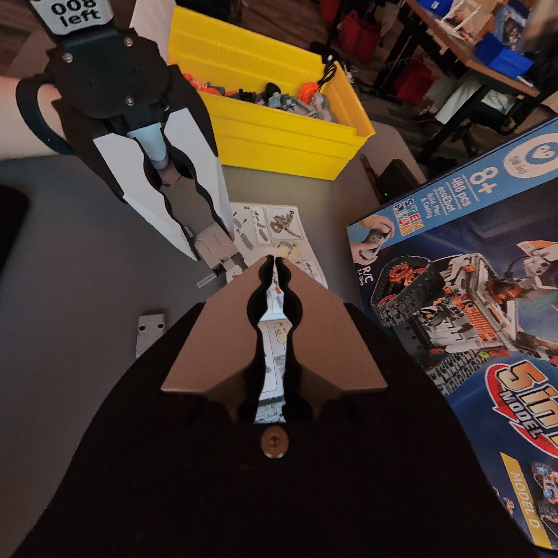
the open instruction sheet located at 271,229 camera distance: 33.4 cm
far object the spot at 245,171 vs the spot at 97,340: the spot at 245,171
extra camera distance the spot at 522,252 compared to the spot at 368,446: 15.1 cm
